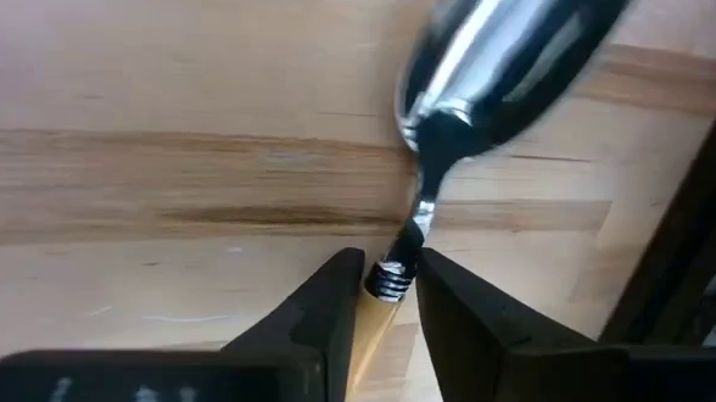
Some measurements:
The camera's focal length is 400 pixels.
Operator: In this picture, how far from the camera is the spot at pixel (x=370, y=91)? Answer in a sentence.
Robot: From the viewpoint of this photo, the spot at pixel (x=370, y=91) is 8 centimeters away.
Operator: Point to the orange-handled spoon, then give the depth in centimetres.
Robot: (x=447, y=167), 9 centimeters
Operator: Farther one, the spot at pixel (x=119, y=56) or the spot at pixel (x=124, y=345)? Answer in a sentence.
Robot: Of the spot at pixel (x=119, y=56) and the spot at pixel (x=124, y=345), the camera is farther from the spot at pixel (x=124, y=345).
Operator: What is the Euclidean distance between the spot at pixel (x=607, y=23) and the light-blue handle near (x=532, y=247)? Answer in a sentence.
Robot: The camera can't see the light-blue handle from here.
